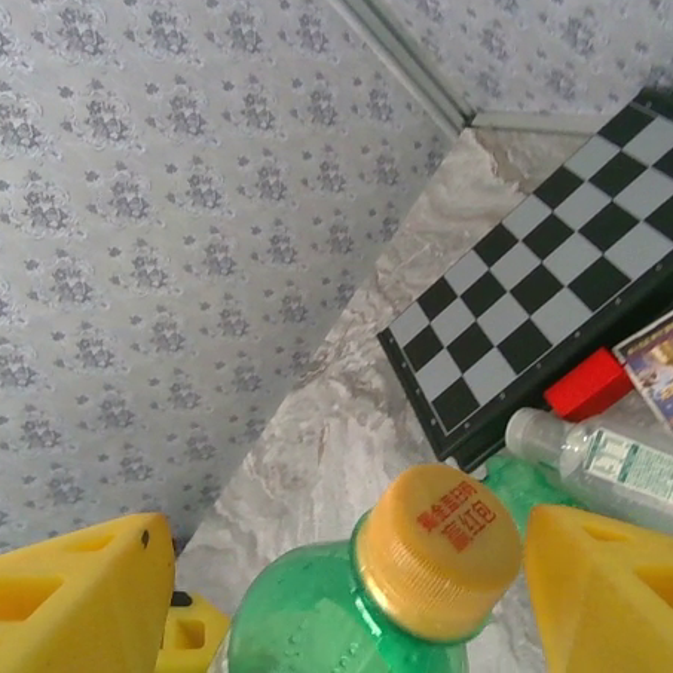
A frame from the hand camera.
Determine whether the yellow cap at [437, 543] is narrower than 0.6 inches. Answer in JSON. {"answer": false}
Estimate the camera's range to the green bottle at [391, 599]. (in inches) Answer in JSON. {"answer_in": 4.4}
